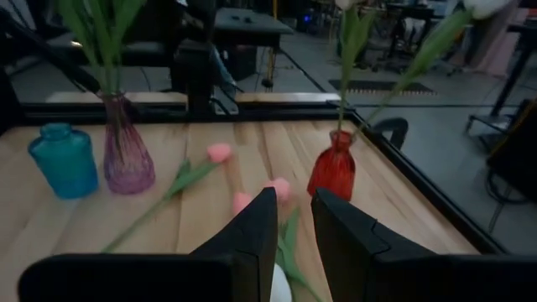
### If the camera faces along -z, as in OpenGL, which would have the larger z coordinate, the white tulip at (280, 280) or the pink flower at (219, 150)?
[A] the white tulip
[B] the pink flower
A

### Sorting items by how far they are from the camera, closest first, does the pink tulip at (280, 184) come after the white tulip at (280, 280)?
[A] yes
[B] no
A

